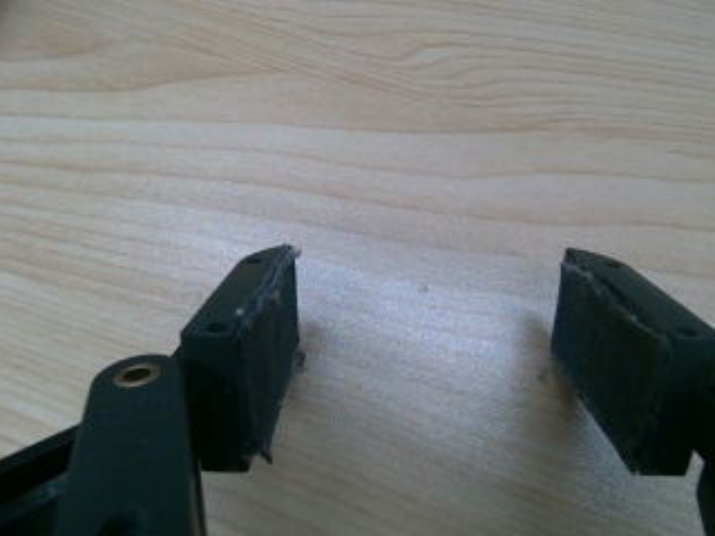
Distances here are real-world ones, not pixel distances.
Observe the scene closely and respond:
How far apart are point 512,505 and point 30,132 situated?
157mm

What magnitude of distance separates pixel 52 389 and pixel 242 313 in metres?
0.06

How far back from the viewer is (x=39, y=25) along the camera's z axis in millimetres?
167

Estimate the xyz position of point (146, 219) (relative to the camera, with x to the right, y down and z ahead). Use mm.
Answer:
(-53, -12, 126)

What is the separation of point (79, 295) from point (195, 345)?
0.07 m

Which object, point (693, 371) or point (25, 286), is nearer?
point (693, 371)

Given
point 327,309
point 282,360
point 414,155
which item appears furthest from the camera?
point 414,155

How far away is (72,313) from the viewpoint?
0.11m

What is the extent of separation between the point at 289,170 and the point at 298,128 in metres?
0.02

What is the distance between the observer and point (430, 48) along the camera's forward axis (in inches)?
6.10

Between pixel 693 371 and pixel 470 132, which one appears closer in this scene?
pixel 693 371

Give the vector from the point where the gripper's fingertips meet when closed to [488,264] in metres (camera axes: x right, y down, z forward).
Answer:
(0.016, -0.007, 0.004)

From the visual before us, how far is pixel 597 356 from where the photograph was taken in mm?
77

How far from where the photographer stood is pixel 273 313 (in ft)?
0.26

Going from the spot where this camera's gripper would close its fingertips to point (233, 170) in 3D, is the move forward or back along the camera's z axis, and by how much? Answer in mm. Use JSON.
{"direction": "forward", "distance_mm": 21}

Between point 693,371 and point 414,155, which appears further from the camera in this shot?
point 414,155

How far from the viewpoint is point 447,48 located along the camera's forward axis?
15.5 centimetres

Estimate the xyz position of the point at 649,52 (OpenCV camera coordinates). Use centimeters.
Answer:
(9.5, -7.0, 15.1)

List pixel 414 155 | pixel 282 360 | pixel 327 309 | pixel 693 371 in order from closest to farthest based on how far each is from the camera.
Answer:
pixel 693 371
pixel 282 360
pixel 327 309
pixel 414 155

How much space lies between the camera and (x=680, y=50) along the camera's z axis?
15.1cm

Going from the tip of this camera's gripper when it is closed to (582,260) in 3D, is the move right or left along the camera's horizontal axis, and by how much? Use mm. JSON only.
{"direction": "right", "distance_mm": 24}

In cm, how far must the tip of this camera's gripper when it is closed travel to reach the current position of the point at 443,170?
3.8

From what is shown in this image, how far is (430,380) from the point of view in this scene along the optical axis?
0.337ft

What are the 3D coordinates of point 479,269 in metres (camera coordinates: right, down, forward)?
(0.029, 0.000, 0.115)

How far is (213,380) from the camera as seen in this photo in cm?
6.7

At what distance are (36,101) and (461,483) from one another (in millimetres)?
157
